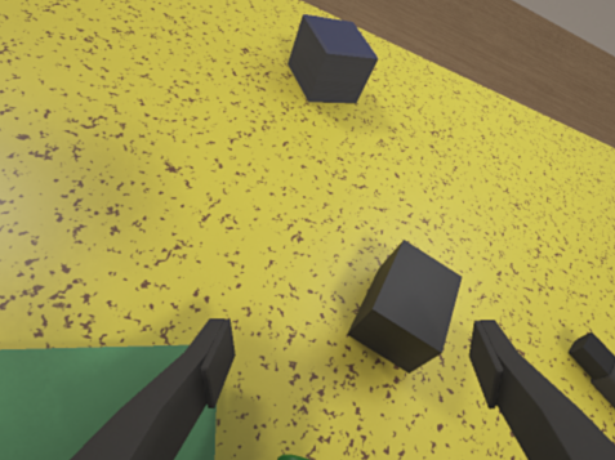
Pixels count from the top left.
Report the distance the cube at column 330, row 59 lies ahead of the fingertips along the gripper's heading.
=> 14.8cm
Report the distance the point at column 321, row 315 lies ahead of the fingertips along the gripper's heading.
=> 3.6cm
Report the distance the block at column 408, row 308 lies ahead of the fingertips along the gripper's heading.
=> 2.6cm
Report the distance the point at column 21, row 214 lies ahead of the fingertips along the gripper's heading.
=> 3.1cm
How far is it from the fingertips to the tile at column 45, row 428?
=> 9.1cm
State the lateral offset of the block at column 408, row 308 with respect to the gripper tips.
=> right by 2.2cm
